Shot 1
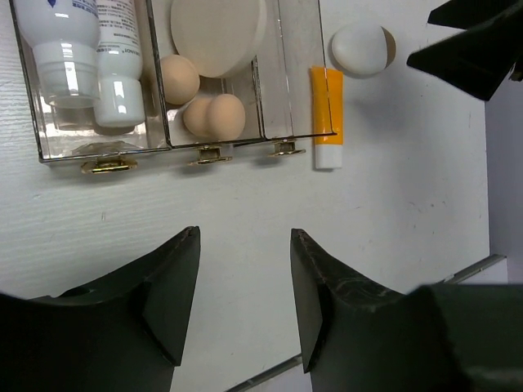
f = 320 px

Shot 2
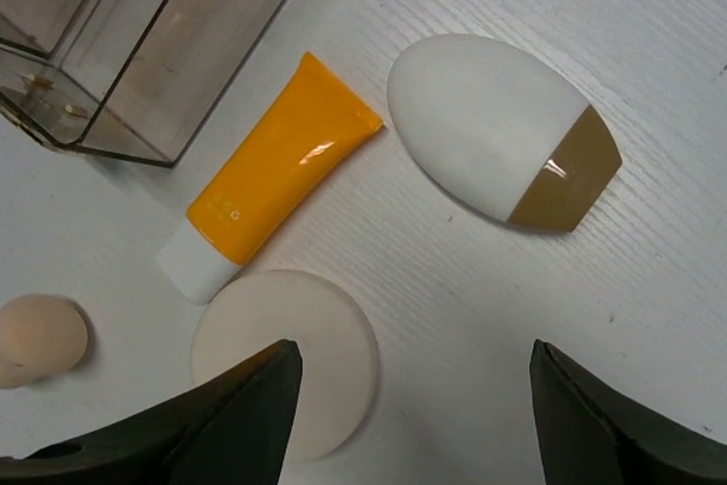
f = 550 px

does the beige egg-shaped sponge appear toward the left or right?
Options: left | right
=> left
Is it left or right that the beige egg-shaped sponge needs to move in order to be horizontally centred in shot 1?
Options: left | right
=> right
